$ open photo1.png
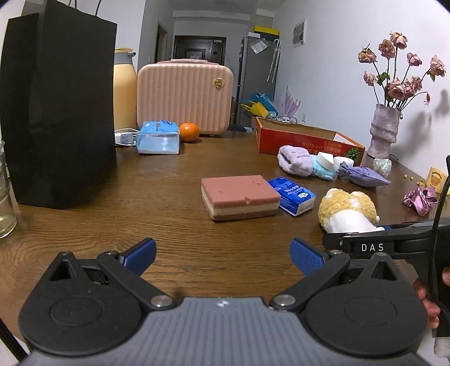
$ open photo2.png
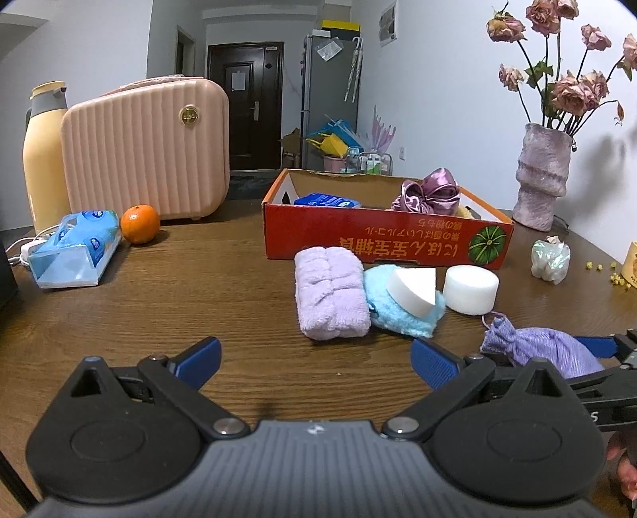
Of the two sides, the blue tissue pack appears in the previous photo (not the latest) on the right.
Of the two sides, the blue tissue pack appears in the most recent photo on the left.
